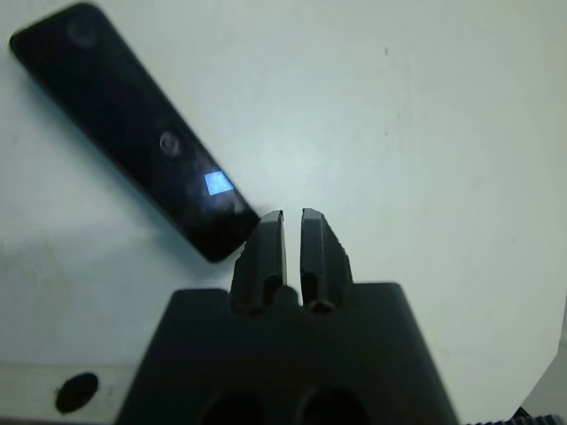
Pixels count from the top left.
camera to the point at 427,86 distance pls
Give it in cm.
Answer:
17.7 cm.
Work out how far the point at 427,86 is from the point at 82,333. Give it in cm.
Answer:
23.2 cm.
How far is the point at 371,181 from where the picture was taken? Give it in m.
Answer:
0.164 m.
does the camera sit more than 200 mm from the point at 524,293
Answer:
Yep.
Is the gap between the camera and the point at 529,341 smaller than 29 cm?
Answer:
Nope.
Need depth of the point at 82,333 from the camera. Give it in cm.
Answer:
9.9 cm.
